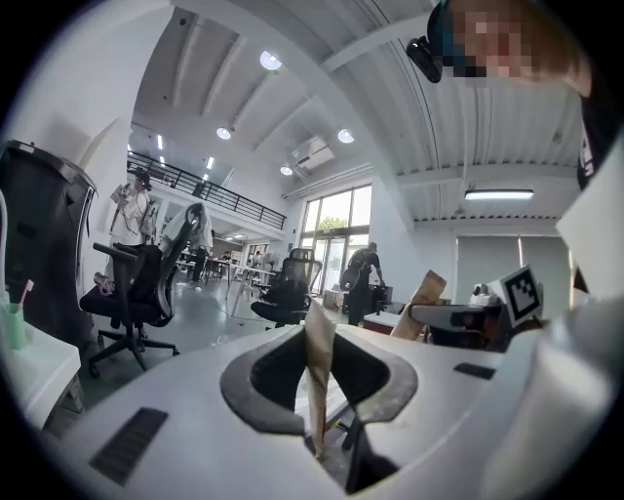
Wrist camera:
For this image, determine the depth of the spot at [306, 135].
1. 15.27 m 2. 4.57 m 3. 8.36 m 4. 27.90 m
2. 4.57 m
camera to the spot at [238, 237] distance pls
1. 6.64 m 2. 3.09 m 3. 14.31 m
1. 6.64 m
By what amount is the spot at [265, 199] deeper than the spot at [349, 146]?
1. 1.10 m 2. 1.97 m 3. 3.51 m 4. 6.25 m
2. 1.97 m
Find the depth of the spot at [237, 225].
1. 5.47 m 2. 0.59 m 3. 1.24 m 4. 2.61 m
1. 5.47 m
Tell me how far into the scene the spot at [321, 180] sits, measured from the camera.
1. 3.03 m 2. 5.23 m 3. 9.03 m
2. 5.23 m
